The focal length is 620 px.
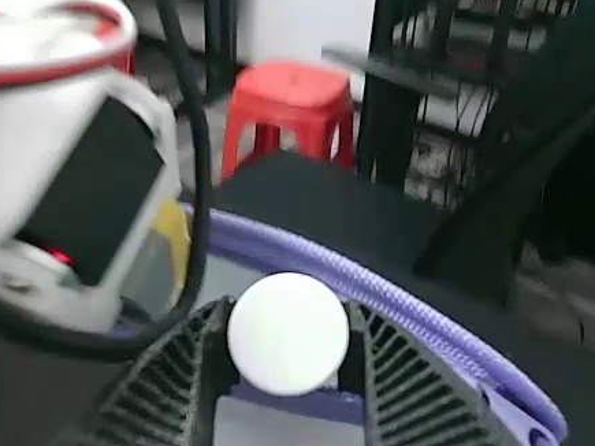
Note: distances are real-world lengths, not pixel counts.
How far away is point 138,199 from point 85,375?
0.25 meters

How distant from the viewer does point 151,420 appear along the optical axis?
9.2cm

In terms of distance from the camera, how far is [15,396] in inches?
13.38

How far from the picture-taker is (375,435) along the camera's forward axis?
0.300ft

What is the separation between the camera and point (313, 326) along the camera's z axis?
116 mm

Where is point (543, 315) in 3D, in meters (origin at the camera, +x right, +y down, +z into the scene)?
(0.654, 0.245, 1.629)

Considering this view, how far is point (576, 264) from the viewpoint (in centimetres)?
180.2

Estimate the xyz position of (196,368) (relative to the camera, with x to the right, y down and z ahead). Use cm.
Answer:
(-1.6, 2.4, 10.2)

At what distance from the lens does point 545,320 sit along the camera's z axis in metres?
1.61

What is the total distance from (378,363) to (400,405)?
10 mm

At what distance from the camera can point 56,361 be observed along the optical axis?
0.36 meters

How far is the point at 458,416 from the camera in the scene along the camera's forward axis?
0.09 m

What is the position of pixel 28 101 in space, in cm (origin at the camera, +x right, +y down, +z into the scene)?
(-4.4, -2.0, 10.3)

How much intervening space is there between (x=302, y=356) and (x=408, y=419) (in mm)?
27

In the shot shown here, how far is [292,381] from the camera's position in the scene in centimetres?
11.3
